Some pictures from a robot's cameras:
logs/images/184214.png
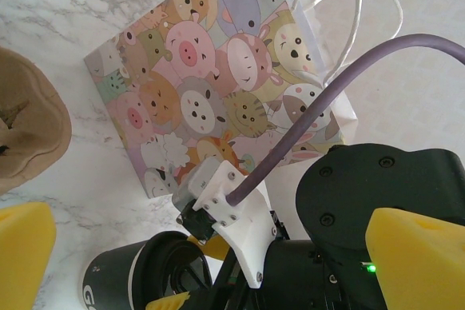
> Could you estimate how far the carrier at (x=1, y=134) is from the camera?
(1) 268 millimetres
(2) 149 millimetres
1
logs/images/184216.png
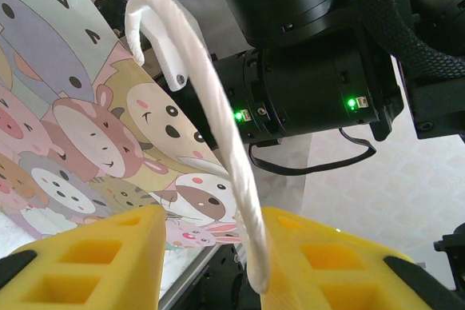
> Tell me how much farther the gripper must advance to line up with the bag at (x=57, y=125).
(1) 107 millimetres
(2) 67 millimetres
2
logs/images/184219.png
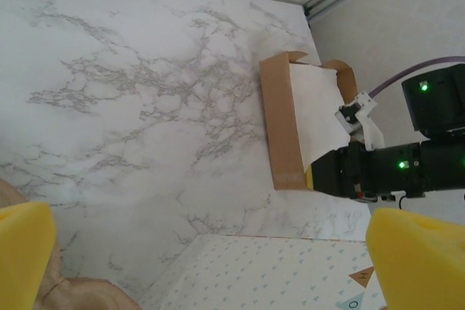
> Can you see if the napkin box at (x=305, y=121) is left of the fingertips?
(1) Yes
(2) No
2
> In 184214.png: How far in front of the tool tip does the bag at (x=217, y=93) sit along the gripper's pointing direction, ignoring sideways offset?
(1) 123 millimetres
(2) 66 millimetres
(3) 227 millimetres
3
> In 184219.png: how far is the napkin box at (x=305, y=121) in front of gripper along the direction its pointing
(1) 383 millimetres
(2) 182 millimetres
1
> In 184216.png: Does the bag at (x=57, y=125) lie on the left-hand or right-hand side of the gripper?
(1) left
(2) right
1
